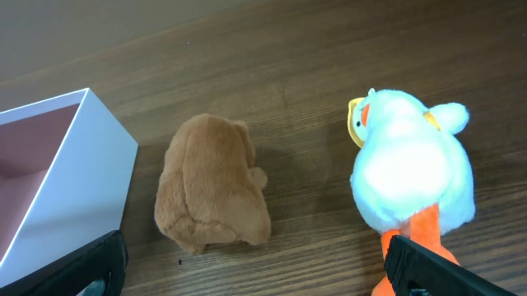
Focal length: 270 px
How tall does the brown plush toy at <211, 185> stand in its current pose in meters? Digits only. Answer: 0.09
